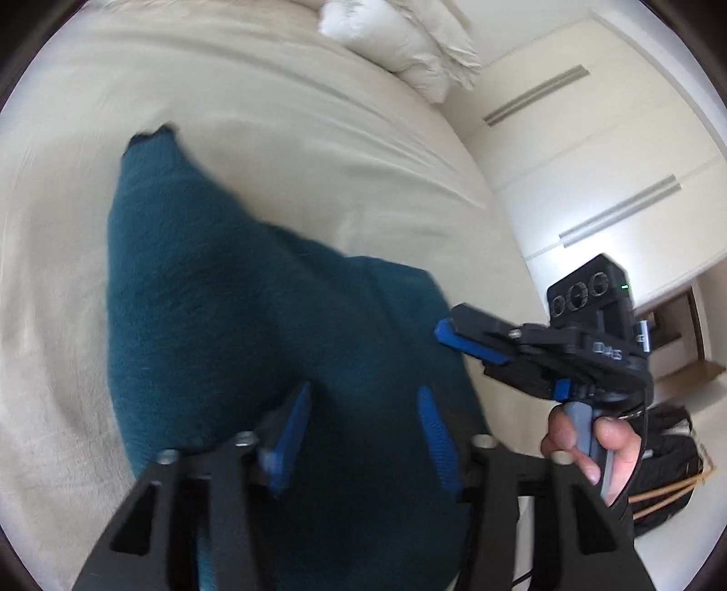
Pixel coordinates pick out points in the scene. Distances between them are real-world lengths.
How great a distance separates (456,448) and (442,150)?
0.771 m

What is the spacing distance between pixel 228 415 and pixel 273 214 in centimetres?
15.4

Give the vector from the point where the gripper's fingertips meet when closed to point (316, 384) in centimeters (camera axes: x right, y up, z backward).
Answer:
(-2.0, 0.3, 0.7)

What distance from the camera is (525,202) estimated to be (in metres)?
1.503

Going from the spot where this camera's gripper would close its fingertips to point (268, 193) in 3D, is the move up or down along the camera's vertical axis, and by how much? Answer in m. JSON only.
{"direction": "up", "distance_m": 0.129}

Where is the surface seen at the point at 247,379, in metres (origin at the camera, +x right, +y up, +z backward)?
(-0.044, -0.025, -0.099)

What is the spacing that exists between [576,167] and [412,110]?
1.386 m

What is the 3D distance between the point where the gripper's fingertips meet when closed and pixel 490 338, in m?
0.092

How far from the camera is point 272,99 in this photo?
0.243m

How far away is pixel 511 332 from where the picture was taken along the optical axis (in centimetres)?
15.0

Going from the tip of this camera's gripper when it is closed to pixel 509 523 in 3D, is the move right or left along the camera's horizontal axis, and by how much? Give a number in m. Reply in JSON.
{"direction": "right", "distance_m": 0.032}

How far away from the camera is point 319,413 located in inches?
4.64

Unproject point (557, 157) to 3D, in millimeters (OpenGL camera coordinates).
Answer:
(1283, 1027, -1275)

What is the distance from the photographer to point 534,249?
150.4cm

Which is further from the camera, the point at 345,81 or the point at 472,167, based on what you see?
the point at 472,167

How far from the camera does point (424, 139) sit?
0.564 meters

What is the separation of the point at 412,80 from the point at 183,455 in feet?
4.051

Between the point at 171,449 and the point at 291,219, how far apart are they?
7.11 inches

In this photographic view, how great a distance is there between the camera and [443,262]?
36.3 centimetres

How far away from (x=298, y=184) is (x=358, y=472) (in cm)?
22.2

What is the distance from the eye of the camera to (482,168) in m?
1.677

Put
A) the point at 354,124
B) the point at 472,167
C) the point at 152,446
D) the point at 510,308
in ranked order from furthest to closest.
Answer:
the point at 472,167
the point at 510,308
the point at 354,124
the point at 152,446

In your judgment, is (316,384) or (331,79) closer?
(316,384)

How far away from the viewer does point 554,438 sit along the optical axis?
147mm

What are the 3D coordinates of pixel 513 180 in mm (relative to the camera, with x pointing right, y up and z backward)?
(1027, 910, -1536)

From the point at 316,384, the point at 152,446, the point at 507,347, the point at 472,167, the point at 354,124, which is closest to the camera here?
the point at 152,446

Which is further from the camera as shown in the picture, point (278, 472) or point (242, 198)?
point (242, 198)
